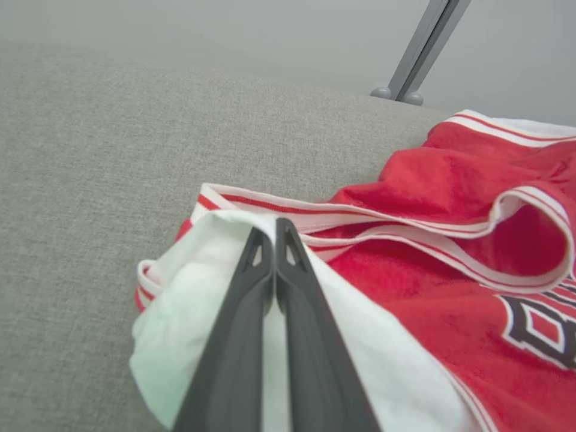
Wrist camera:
What depth would a depth sensor at the camera report for the garment at pixel (438,312)?
[A] 7in
[B] 2in
[C] 3in
[D] 5in
D
The point at (561,380) — depth?
[A] 5in
[B] 11in
[C] 2in
A
From this vantage point, how far off is the point at (411,71)?
[A] 44in
[B] 10in
[C] 5in
[D] 21in
D
